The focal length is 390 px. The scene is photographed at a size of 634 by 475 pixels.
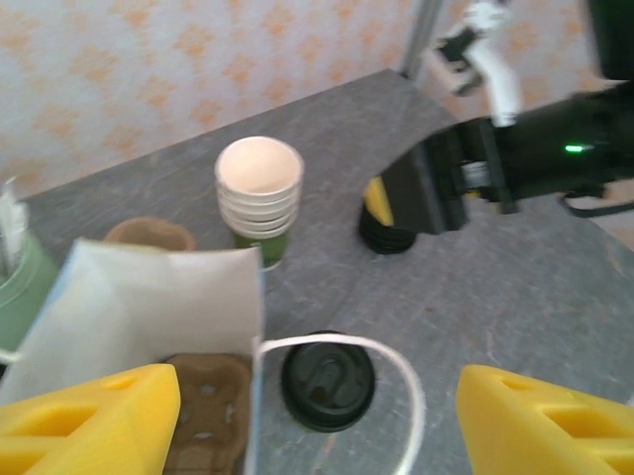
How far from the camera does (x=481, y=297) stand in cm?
54.6

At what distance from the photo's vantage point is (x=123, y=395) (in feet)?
0.241

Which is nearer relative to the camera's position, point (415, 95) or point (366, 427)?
point (366, 427)

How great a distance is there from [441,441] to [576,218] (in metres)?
0.457

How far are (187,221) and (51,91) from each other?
0.241 m

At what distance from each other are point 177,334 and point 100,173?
0.386m

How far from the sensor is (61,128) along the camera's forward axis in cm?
54.8

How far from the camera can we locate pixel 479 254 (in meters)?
0.589

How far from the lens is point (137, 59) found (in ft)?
1.779

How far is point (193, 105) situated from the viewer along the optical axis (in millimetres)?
646

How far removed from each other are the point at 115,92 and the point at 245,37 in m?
0.216

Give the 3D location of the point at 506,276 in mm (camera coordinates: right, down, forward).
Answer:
(286, 56, 570)

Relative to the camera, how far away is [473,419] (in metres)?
0.086

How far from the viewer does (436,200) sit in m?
0.244

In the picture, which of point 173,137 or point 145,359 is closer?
point 145,359

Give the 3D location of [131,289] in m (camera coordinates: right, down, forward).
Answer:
(-0.134, 0.038, 0.287)

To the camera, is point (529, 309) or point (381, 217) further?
point (529, 309)
